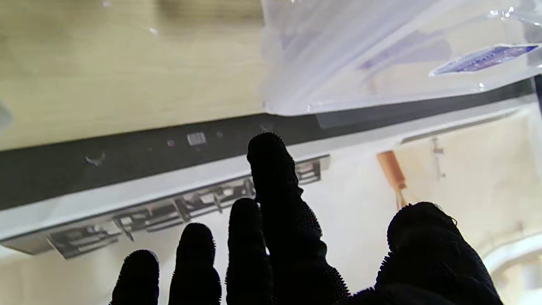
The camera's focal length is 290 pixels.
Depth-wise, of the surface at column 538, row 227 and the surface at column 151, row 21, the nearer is the surface at column 151, row 21.
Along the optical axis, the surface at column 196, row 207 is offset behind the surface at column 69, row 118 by 12 centimetres.
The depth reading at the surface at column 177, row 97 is 32 centimetres.
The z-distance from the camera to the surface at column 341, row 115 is 60 centimetres.
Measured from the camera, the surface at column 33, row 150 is 36 centimetres away.
